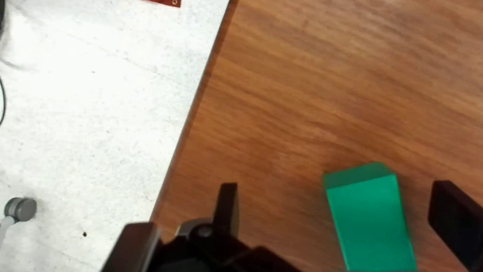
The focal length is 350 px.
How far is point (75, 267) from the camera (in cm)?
109.8
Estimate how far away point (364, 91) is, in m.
0.169
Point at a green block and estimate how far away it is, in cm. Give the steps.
Location: (360, 187)
Endpoints: (336, 230), (402, 215)
Apparent span = sqrt((402 - 336)^2 + (230 - 215)^2) = 68 px
True span ≈ 2.9 cm
Distance = focal length * true span / apparent span = 350 * 2.9 / 68 = 14.9 cm
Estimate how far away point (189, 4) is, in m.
0.938
